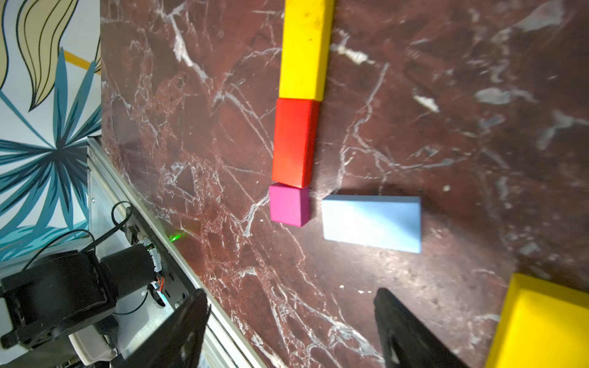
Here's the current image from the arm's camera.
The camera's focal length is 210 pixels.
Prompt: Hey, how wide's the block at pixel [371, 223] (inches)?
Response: Around 1.2 in.

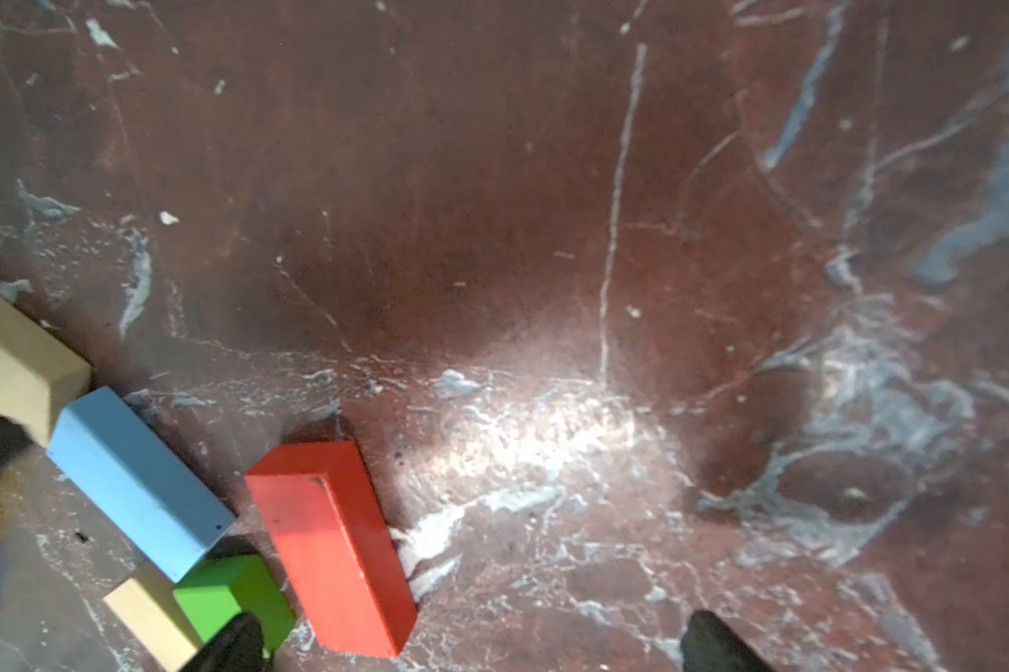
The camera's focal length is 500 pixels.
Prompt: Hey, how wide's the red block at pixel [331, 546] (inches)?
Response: Around 1.3 in.

